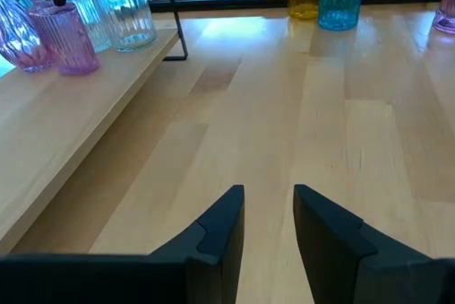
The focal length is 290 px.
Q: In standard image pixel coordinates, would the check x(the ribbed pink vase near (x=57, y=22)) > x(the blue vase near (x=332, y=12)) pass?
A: No
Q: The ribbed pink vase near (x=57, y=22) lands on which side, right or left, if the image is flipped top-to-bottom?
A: Left
